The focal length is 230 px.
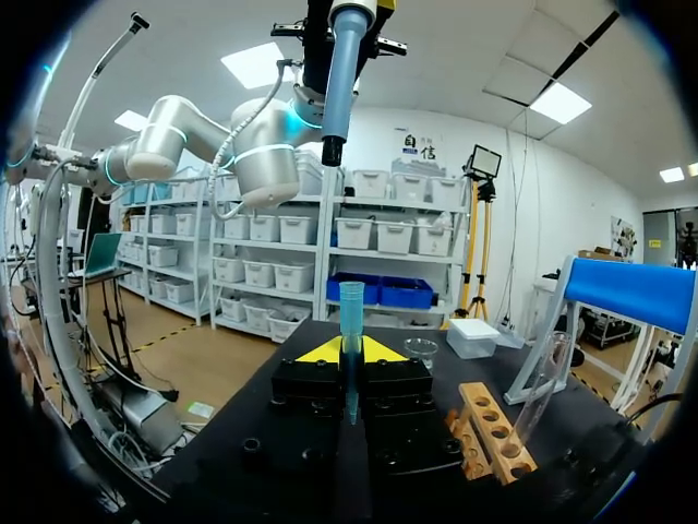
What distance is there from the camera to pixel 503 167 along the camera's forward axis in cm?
214.0

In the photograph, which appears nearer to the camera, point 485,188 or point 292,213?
point 485,188

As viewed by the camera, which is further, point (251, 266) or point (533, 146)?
point (533, 146)

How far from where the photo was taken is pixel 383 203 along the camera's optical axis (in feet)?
5.82

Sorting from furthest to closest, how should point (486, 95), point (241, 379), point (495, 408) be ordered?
1. point (486, 95)
2. point (241, 379)
3. point (495, 408)

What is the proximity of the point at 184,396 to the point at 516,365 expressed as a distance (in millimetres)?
1674

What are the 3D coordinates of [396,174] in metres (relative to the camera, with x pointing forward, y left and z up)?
(1.785, -0.350, 0.657)

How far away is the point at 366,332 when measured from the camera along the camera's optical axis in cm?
65.6

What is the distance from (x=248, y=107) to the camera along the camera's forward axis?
0.885ft

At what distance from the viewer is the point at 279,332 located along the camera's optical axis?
1.79 m

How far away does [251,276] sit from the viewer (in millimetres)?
1962

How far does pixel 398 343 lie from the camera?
0.58 metres

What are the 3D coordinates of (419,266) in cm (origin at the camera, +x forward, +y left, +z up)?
(230.5, -67.7, -12.7)

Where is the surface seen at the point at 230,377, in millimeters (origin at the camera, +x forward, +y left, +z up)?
(1321, 890, -888)

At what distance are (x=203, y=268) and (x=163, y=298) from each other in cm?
77.0

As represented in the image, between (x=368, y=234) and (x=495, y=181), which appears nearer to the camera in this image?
(x=368, y=234)

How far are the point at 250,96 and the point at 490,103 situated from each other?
2.70 metres

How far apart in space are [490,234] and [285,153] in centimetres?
246.6

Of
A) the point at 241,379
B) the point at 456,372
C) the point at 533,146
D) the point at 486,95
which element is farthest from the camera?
the point at 533,146

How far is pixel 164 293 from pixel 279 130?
3116mm

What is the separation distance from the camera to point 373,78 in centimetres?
176.6

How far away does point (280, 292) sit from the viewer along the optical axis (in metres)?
1.92

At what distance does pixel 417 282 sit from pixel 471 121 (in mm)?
2022
